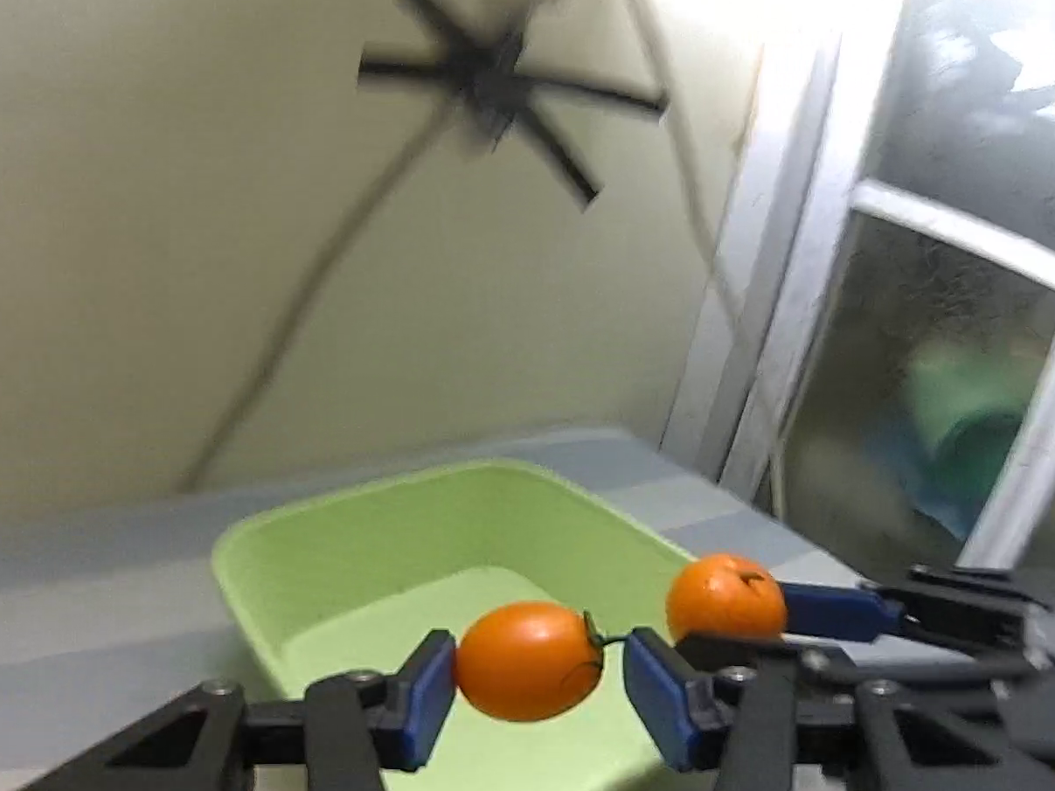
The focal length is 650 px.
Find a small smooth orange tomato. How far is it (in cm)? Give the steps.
Position in the image: (719, 593)
Edges: (667, 598), (783, 595)
Apparent span = √((783 − 667)² + (598 − 595)²) = 116 px
Real span ≈ 3.8 cm
Distance from the camera = focal length × real span ÷ apparent span = 650 × 3.8 ÷ 116 = 21.3 cm
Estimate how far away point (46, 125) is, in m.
0.214
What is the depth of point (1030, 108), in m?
0.334
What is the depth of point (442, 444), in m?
0.485
